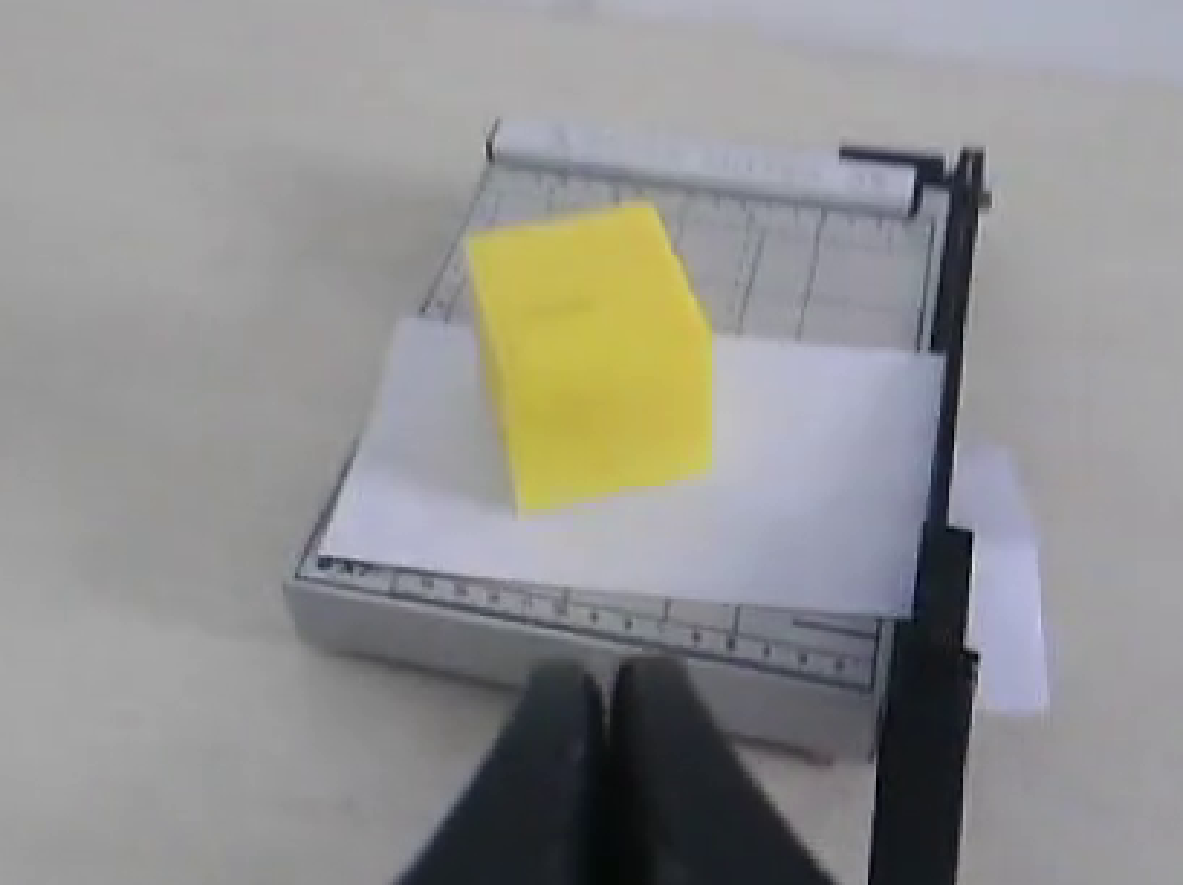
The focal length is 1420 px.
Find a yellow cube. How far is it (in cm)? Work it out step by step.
Position in the image: (597, 345)
Opposite edges: (570, 214), (623, 489)
Size in the image = √((623 - 570)² + (489 - 214)²) = 280 px
True size ≈ 8.6 cm
Depth = focal length × true size / size in the image = 1420 × 8.6 / 280 = 43.6 cm
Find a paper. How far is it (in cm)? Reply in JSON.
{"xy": [987, 504], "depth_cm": 47.8}
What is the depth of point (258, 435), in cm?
51.2
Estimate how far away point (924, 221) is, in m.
0.519
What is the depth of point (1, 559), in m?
0.479
